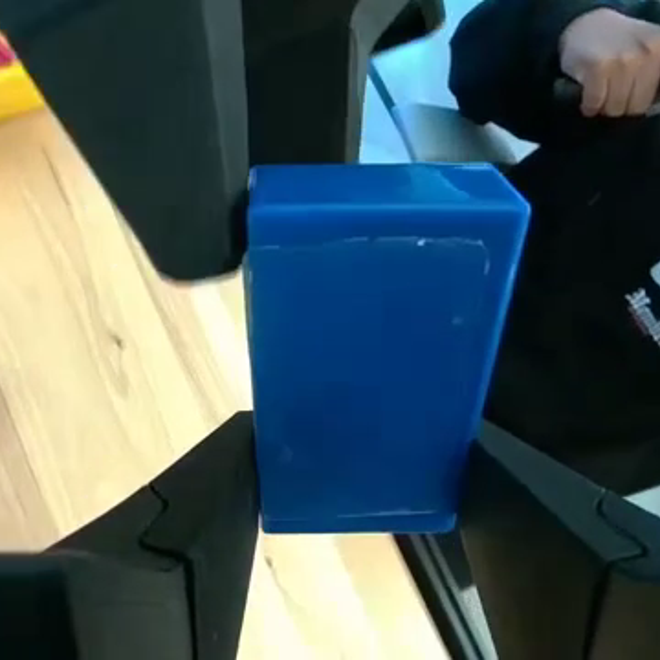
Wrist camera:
Per the wrist feed, pointing the jaws at the blue block at pixel x=384, y=343 needs a move up.
